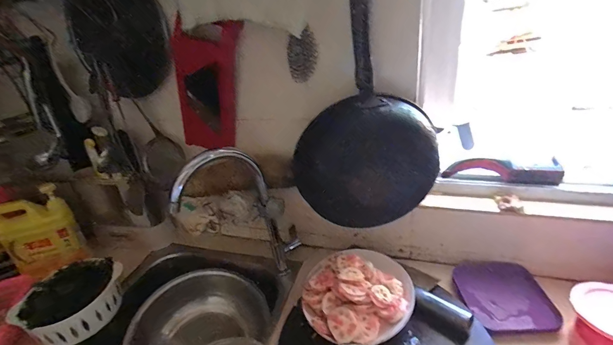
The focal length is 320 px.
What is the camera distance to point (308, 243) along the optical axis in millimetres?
761

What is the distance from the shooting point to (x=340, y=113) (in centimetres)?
53.0

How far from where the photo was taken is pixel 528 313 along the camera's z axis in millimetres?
593

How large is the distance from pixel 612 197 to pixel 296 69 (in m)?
0.60

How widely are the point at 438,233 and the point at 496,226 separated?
0.354ft

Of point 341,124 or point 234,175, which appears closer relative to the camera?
point 341,124

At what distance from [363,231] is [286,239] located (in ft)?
0.59

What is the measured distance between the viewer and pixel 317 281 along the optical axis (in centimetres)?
58.9

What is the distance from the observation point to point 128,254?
34.42 inches

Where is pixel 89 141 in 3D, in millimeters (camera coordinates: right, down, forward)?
(-528, -76, 765)

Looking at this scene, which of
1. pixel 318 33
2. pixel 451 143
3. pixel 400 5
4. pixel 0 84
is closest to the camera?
pixel 400 5

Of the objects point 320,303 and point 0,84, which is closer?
point 320,303

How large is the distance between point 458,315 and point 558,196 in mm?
300

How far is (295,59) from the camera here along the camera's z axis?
55.4 cm

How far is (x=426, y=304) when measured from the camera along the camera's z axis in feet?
1.84

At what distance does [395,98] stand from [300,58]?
177 millimetres

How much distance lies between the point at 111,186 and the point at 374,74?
69.7 centimetres

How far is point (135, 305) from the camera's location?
0.75m

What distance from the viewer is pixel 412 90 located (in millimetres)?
549

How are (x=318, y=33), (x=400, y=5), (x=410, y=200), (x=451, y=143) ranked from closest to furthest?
(x=400, y=5), (x=318, y=33), (x=410, y=200), (x=451, y=143)

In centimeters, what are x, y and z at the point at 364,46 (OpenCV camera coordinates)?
(9.0, -19.5, 49.0)

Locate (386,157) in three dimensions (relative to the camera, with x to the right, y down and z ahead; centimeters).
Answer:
(14.3, -2.7, 57.5)
